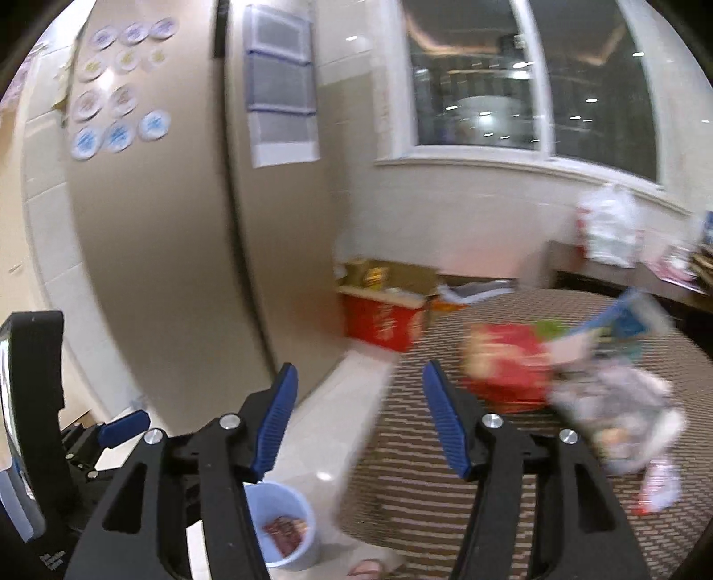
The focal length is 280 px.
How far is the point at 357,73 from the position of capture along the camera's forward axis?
1085 millimetres

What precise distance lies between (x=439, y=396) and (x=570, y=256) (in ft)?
3.313

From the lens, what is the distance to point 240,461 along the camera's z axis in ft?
0.204

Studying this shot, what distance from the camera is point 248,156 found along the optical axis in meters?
0.681

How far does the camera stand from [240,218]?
72.0 centimetres

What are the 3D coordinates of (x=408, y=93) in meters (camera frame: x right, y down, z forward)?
(0.258, -1.052, 1.107)

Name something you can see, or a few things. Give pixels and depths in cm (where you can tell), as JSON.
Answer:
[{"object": "blue packet", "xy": [624, 321]}, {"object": "red packet", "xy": [508, 370], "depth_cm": 19.6}, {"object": "pale bag", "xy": [614, 410]}, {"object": "bin", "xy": [290, 504], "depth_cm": 57.7}, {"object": "brown patterned tablecloth", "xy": [445, 499], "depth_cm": 15.0}]

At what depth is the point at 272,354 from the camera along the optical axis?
0.934 meters

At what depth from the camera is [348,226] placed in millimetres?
1526

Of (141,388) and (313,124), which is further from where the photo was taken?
(313,124)

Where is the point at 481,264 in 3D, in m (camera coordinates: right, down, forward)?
(0.582, -0.161, 1.200)

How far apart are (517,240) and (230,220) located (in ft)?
3.701

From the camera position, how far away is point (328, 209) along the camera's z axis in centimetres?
106.6

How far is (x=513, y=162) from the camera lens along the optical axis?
917 mm

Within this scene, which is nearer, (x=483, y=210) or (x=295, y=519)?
(x=295, y=519)

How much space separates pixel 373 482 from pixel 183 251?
670 mm

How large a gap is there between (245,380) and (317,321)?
40.4cm

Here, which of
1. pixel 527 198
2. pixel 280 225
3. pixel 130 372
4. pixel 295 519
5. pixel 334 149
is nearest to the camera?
pixel 130 372
